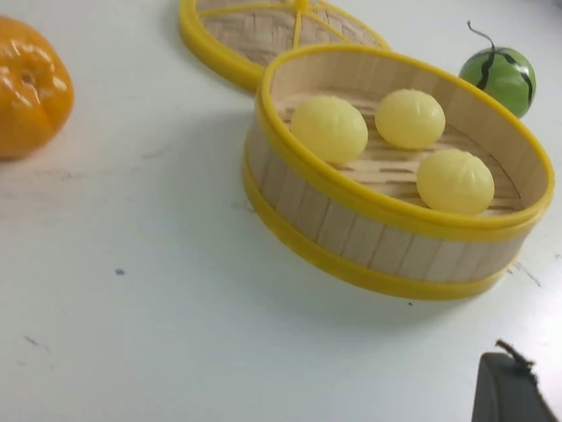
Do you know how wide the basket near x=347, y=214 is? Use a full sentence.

Measured across, the basket near x=347, y=214 comes to 19.5 centimeters.

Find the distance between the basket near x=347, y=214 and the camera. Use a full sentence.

From the lens, the basket near x=347, y=214 is about 35.7 centimeters away.

